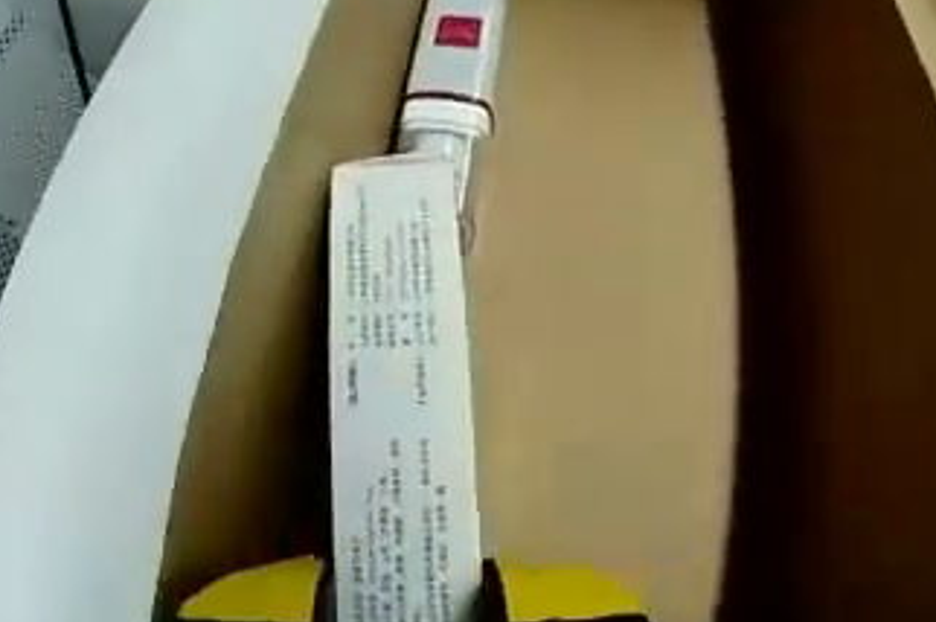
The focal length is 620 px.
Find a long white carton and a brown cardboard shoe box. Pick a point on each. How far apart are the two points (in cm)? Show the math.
Long white carton: pixel (402, 469), depth ≈ 11.2 cm
Brown cardboard shoe box: pixel (792, 295), depth ≈ 16.9 cm
Offset in the image plane ≈ 12.8 cm
Depth offset = 16.9 - 11.2 = 5.7 cm
Distance = √(offset in the image plane² + depth offset²) = √(12.8² + 5.7²) = 14.0 cm
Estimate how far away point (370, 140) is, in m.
0.165
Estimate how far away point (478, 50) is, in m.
0.188
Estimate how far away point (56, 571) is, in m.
0.163
